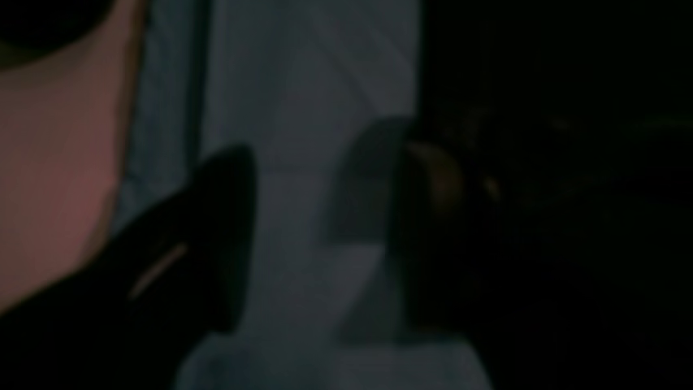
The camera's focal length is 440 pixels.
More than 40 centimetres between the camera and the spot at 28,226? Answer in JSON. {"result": false}
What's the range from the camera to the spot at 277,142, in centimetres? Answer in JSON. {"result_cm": 19.8}
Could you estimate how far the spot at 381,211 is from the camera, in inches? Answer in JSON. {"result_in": 7.8}
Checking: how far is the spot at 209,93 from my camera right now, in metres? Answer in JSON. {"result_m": 0.198}
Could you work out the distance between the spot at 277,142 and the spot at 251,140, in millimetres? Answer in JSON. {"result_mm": 11}
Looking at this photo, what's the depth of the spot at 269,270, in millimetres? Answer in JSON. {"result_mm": 186}
